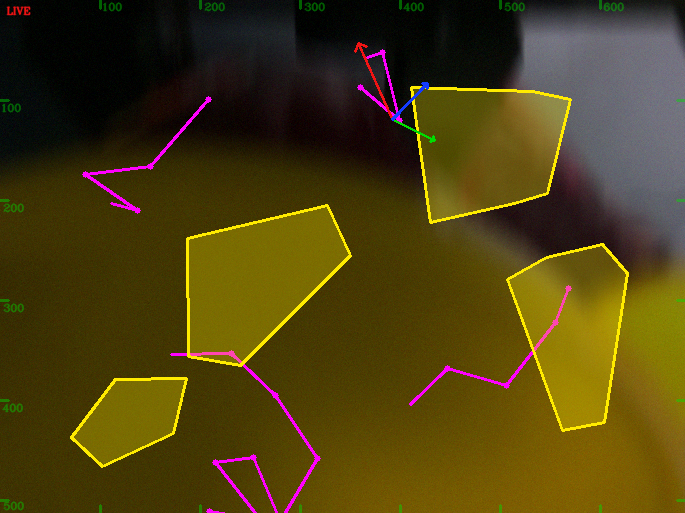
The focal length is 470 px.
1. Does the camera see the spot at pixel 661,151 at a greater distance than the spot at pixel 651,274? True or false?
True
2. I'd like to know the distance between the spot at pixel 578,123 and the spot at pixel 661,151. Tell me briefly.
Around 0.28 metres, point to point.
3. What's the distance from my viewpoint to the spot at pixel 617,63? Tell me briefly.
The depth is 1.20 metres.
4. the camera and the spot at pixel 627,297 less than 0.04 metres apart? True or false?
False
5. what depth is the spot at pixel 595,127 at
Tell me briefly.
Close to 1.27 metres.
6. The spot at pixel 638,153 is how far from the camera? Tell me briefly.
1.32 metres from the camera.
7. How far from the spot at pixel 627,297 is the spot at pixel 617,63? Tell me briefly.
Looks like 1.37 metres.
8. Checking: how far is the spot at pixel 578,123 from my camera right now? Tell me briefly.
I'd say 1.26 metres.
